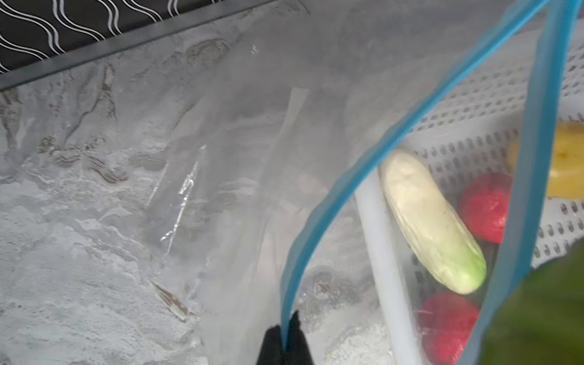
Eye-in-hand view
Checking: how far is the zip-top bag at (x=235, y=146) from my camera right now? 36.3 centimetres
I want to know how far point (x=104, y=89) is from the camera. 38.8 centimetres
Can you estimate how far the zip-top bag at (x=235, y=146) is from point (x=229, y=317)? 17.0 centimetres
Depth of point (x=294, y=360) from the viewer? 8.0 centimetres
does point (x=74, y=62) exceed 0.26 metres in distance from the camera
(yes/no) yes
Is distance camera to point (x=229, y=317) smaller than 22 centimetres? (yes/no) no
